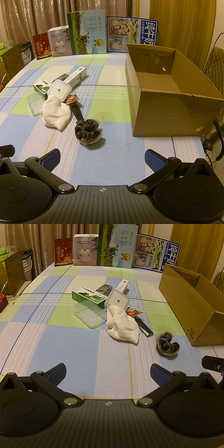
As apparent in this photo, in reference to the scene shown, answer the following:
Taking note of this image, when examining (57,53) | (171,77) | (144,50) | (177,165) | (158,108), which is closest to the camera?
(177,165)

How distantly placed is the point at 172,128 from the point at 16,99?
1.793 ft

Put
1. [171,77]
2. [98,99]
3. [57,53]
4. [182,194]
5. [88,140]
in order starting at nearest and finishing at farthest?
[182,194] → [88,140] → [98,99] → [171,77] → [57,53]

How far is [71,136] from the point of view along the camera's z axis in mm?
298

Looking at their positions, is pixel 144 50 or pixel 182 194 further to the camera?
pixel 144 50

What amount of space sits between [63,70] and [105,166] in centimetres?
49.6

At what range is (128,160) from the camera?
25.8cm

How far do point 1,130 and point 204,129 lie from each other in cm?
59.8

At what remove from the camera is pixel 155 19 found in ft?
2.031

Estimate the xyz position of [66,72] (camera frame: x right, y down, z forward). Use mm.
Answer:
(-202, -182, 542)

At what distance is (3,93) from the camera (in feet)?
1.480

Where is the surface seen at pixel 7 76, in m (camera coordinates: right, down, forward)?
(-1.058, -0.385, 0.964)

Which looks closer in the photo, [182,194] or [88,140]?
[182,194]

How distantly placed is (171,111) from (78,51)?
0.650 m

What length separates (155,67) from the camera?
51.2 centimetres

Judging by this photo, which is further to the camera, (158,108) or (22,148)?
(22,148)

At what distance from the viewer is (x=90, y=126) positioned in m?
0.279

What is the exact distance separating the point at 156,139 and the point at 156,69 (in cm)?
34.6

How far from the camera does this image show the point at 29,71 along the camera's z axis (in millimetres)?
585

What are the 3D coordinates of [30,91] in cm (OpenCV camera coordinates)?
(-33.4, -9.0, 45.0)

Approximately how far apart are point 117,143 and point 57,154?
19.4 cm

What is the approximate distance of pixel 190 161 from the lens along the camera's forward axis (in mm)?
247

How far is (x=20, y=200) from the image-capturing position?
3.5 cm
